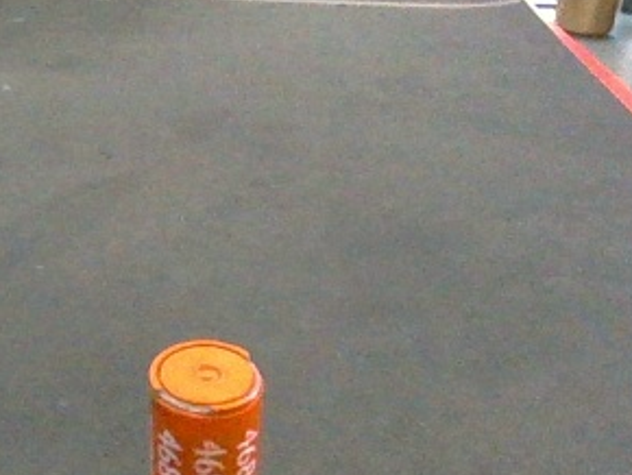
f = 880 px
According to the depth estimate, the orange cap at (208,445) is 329 mm from the camera.
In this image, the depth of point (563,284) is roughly 610 mm.
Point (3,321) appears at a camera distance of 501 mm.
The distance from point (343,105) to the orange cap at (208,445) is 637 mm.
